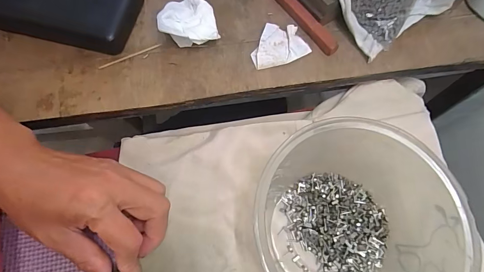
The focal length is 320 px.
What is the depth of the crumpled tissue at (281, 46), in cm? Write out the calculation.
Endpoints: (252, 51), (311, 51)
Actual size ≈ 5.5 cm
Size in pixels = 311 − 252 = 59 px
Depth = focal length × actual size / size in pixels = 320 × 5.5 / 59 = 29.8 cm
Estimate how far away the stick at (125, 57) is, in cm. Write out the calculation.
Endpoints: (98, 68), (161, 45)
Actual size ≈ 6.2 cm
Size in pixels = √((161 − 98)² + (68 − 45)²) = 67 px
Depth = focal length × actual size / size in pixels = 320 × 6.2 / 67 = 29.6 cm
